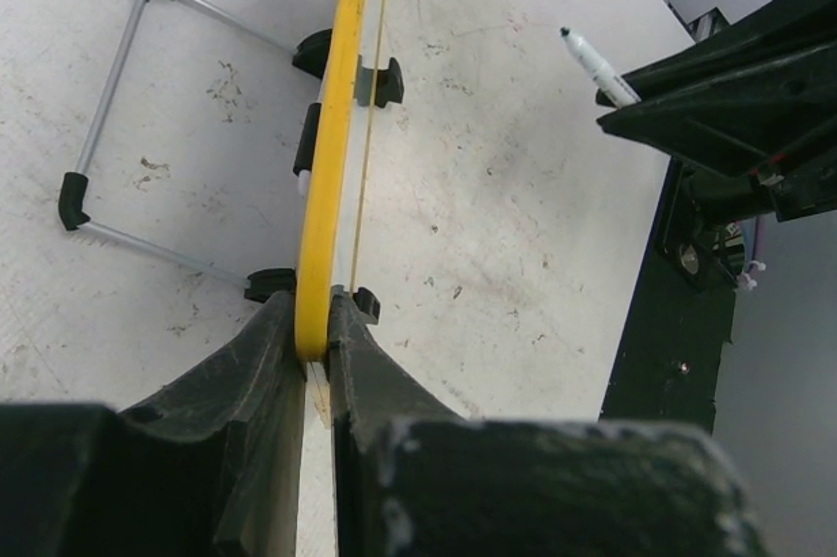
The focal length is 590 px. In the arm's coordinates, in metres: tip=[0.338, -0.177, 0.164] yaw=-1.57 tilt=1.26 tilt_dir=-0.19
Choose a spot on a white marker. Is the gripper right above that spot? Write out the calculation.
White marker: pixel (611, 83)
Going straight down, the gripper lands at: (152, 362)
Offset right in the image: about 0.174 m
Offset up in the image: about 0.136 m
Image right, in the arm's axes = (cos(yaw), sin(yaw)) = (cos(-1.57), sin(-1.57)) = (0.001, -1.000)
Image up, in the arm's axes = (-sin(yaw), cos(yaw)) = (1.000, 0.001)
Move = offset right * image right + offset up * image up = 0.174 * (0.001, -1.000) + 0.136 * (1.000, 0.001) = (0.136, -0.174) m
New position = tip + move = (0.338, -0.177) + (0.136, -0.174) = (0.474, -0.351) m
Length of the move = sqrt(0.136^2 + (-0.174)^2) = 0.221 m
Lined up (within 0.02 m)? 0.221 >= 0.02, so no
